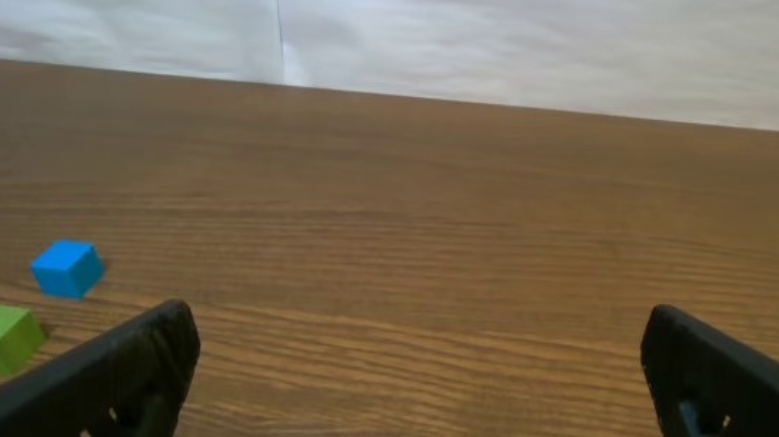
**where's the green cube at pixel (0,334) from the tool tip, lateral vertical and depth
Answer in meters.**
left: 0.23 meters, then down: 0.12 meters, then forward: 0.11 meters

**In order to align with the small blue cube at pixel (67,270), should the arm translate left or right?**
left

**What is the depth gap between the gripper fingertips and the small blue cube at pixel (67,270), along the approach direction only? Answer in meters.**
0.16 meters

